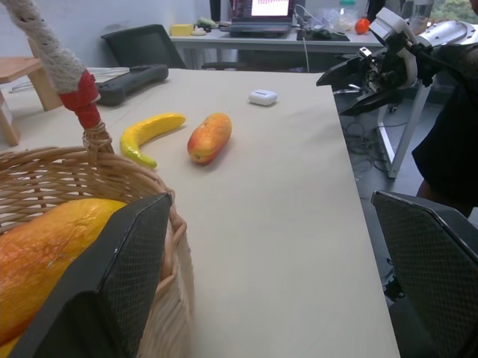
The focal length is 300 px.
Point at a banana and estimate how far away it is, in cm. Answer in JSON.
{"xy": [137, 134], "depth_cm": 43.9}
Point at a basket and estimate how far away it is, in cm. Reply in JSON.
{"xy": [42, 178], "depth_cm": 22.4}
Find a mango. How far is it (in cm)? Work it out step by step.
Location: (208, 139)
Edges: (197, 128), (223, 147)
Span in the image = √((223 - 197)² + (147 - 128)²) = 32 px
Actual span ≈ 4.3 cm
Depth = focal length × actual span / span in the image = 300 × 4.3 / 32 = 40.3 cm
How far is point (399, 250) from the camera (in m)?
0.085
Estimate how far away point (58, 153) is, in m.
0.215
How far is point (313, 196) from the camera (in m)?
0.349
